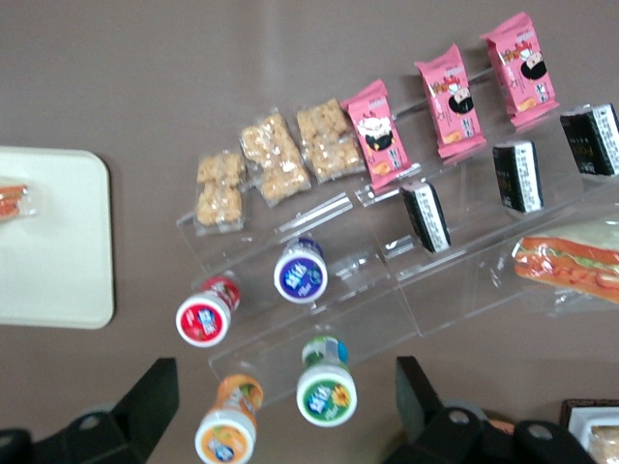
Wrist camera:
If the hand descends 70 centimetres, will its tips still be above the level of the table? No
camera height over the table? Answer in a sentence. The lens's height over the table is 53.8 centimetres.
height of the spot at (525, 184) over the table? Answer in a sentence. Measured up from the table, the spot at (525, 184) is at 13.8 centimetres.
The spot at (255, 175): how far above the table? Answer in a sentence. Relative to the table, the height of the spot at (255, 175) is 2.2 centimetres.
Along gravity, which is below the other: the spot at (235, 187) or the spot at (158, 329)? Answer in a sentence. The one that's lower is the spot at (158, 329).
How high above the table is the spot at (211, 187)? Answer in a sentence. The spot at (211, 187) is 3.7 centimetres above the table.
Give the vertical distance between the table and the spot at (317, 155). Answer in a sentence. Relative to the table, the height of the spot at (317, 155) is 4.4 centimetres.
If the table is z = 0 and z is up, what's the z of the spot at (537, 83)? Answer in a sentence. Relative to the table, the height of the spot at (537, 83) is 6.0 centimetres.
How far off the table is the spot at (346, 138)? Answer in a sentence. Relative to the table, the height of the spot at (346, 138) is 4.0 centimetres.
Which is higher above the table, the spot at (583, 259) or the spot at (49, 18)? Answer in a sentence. Of the spot at (583, 259) and the spot at (49, 18), the spot at (583, 259) is higher.
